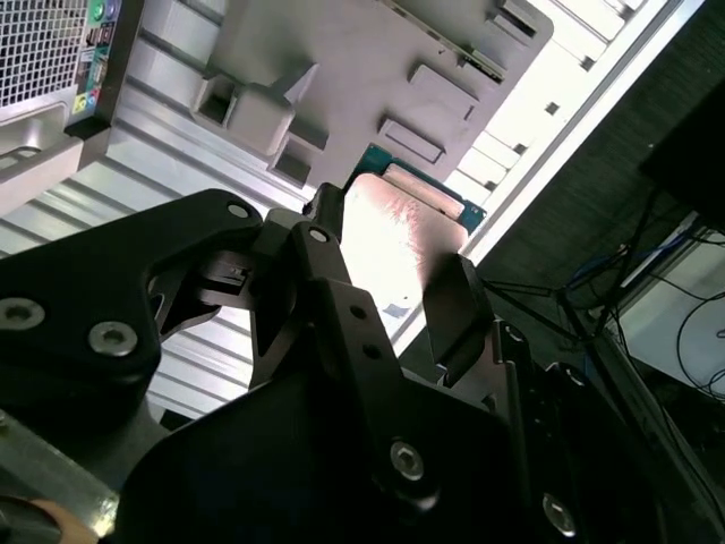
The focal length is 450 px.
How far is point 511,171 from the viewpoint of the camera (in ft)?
1.29

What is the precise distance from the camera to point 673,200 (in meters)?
1.25

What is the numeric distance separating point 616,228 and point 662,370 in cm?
51.3

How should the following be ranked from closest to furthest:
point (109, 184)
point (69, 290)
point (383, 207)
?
point (69, 290)
point (383, 207)
point (109, 184)

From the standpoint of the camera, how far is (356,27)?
0.33 meters

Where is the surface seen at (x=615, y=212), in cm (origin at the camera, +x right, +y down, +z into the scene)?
(74.1, -16.3, 129.6)

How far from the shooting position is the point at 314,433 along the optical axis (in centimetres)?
7.1

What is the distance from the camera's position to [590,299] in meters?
1.35

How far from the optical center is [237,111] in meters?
0.23

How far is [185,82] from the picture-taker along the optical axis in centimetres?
36.6

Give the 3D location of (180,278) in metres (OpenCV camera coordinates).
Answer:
(-0.038, 0.002, 0.094)

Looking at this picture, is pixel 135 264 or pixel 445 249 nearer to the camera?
pixel 135 264

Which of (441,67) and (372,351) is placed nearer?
(372,351)

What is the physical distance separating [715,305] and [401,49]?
4.631ft

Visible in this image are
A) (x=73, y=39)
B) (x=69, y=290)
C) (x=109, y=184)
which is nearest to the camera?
(x=69, y=290)

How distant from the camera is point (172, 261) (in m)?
0.09

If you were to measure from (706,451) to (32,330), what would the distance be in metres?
2.29

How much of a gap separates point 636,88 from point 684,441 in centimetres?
86.3

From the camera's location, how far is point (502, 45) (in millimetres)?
335

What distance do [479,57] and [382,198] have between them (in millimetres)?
232

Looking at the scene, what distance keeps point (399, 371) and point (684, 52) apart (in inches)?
53.56

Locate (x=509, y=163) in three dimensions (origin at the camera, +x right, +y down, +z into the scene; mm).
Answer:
(129, -91, 391)

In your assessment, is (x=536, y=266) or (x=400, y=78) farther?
(x=536, y=266)
